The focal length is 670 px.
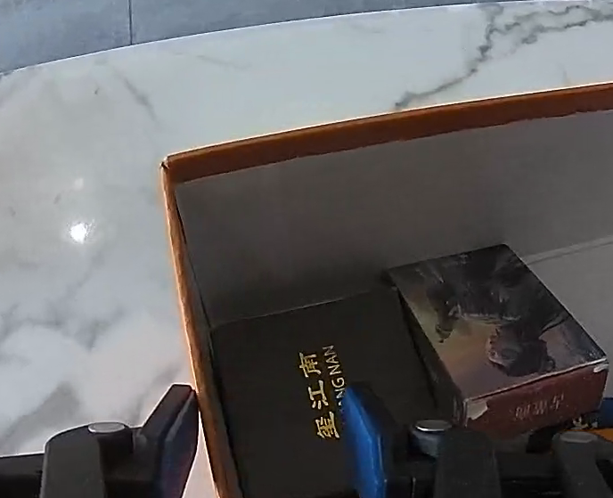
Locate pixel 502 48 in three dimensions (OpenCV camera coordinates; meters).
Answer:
(0.120, -0.122, 0.382)

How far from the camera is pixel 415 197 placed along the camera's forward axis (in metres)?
0.229

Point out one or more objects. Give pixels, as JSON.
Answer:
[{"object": "orange box", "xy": [204, 324]}]

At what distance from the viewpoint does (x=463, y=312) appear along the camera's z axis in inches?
9.53

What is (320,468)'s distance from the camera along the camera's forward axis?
21.9cm

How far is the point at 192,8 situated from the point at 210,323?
87.7 cm

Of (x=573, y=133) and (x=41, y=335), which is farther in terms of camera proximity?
(x=41, y=335)

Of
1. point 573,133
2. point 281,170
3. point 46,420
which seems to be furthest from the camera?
point 46,420

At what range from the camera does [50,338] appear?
28.0 cm

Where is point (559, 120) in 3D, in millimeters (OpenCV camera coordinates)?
(88, -44, 216)

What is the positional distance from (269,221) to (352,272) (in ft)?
0.172

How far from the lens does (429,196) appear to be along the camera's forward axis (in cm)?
23.1

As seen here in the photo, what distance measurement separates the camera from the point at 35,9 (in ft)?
3.389

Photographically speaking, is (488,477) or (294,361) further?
(294,361)

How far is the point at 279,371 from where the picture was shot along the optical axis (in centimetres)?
23.7

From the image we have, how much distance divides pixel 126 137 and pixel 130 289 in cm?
9.3

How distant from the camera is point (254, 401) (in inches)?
9.09

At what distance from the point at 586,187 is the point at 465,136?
0.261ft
